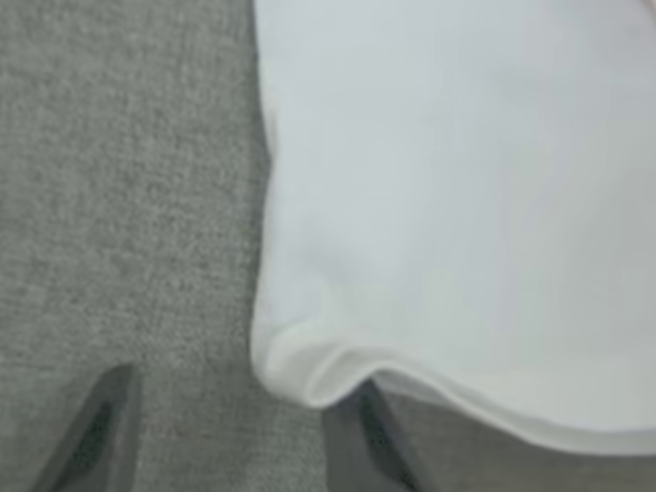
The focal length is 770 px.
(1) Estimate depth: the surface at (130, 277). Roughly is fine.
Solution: 101 mm.
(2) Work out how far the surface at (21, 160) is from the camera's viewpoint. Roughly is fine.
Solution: 100 mm.
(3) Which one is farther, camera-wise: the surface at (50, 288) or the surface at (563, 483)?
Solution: The surface at (563, 483).
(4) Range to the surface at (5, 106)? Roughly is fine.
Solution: 99 mm.
